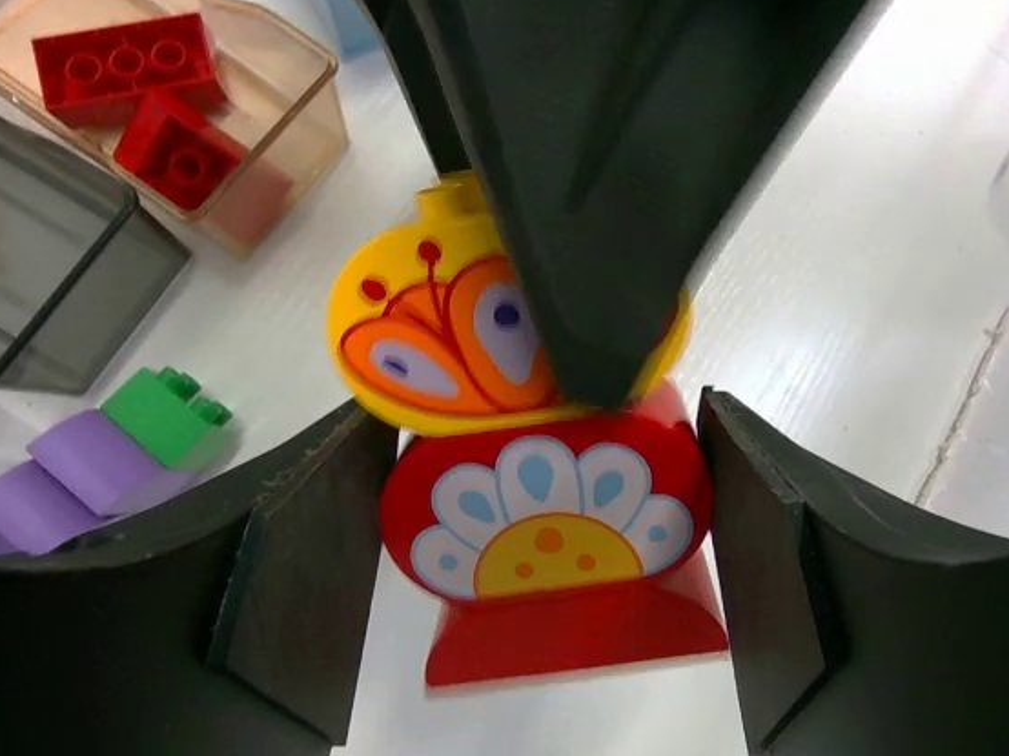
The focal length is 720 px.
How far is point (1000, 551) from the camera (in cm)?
6.4
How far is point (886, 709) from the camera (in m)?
0.065
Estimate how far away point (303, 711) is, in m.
0.097
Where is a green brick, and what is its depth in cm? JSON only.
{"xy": [159, 408], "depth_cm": 24.2}
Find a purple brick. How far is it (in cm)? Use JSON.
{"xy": [97, 463], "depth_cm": 22.5}
